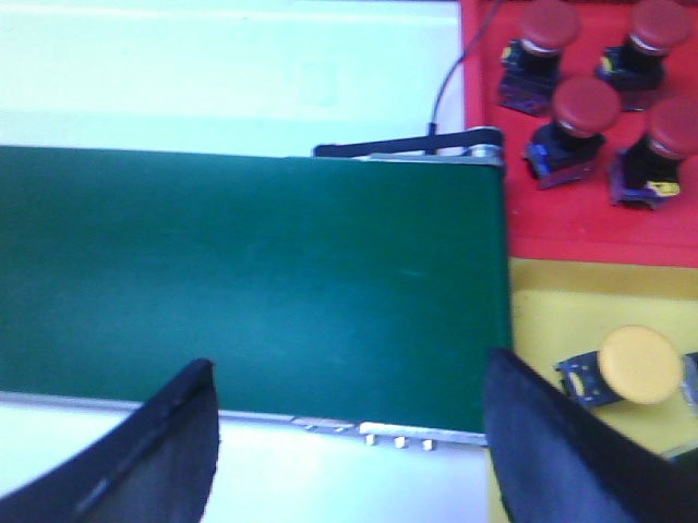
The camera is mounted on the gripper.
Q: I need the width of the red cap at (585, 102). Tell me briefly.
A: Probably around 3.8 centimetres.
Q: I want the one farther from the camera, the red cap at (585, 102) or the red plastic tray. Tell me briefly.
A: I think the red plastic tray.
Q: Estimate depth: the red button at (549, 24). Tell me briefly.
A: Its depth is about 33.8 centimetres.
